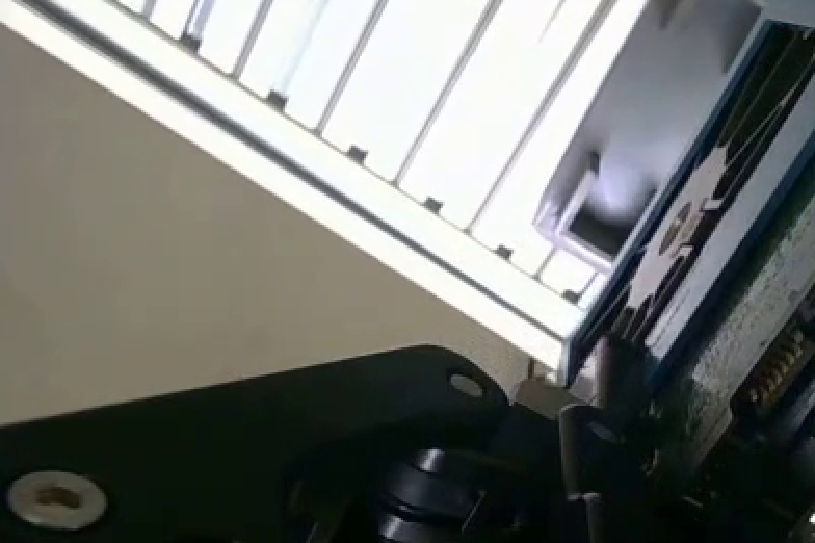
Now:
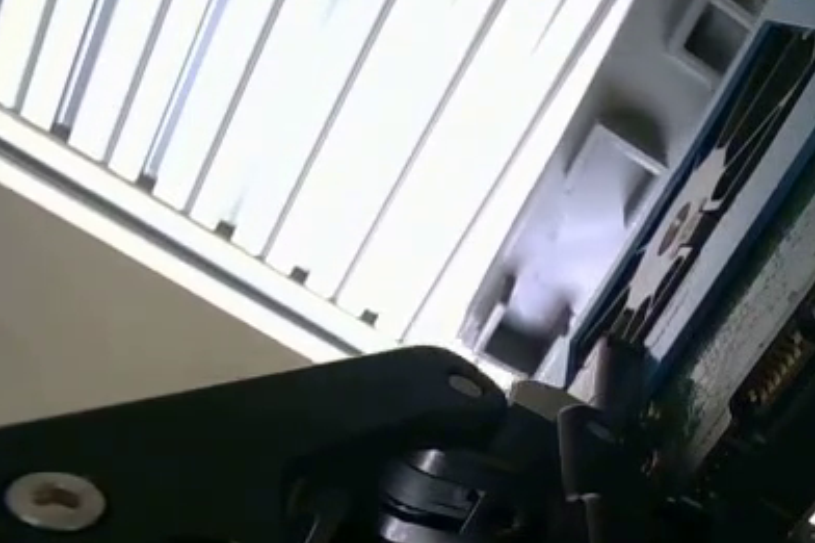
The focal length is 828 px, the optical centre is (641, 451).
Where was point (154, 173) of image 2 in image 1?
[199, 34]
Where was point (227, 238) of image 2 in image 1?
[279, 108]
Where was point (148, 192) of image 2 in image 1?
[193, 52]
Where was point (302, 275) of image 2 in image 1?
[360, 154]
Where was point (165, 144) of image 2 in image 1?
[210, 3]
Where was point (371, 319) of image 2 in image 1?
[435, 207]
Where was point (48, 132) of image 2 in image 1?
out of view
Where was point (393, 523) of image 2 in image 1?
on the gripper
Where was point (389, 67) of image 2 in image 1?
out of view
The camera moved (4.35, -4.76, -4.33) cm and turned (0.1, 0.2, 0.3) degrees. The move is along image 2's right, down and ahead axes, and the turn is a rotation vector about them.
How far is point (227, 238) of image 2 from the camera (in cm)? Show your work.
Same point in image 1: (279, 108)
Lens distortion: small
Without the rotation = (279, 108) rotated by (-0.1, -0.2, -0.3) degrees = (274, 111)
Shift in y = 111 - 238 = -127 px
Pixels from centre = 111 - 451 = -340 px
Depth = (focal length * move down - pixels from centre * move ahead) / shift = (828 * (-4.76) - (-340) * (-4.33)) / (-127) = (-3941.28 - 1472.2) / (-127) = -5413.48 / (-127) = 42.6 cm
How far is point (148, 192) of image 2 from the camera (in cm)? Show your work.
Same point in image 1: (193, 52)
Lens distortion: small
Without the rotation = (193, 52) rotated by (-0.1, -0.2, -0.3) degrees = (188, 55)
Shift in y = 55 - 192 = -137 px
Pixels from centre = 55 - 451 = -396 px
Depth = (focal length * move down - pixels from centre * move ahead) / shift = (828 * (-4.76) - (-396) * (-4.33)) / (-137) = (-3941.28 - 1714.68) / (-137) = -5655.96 / (-137) = 41.3 cm
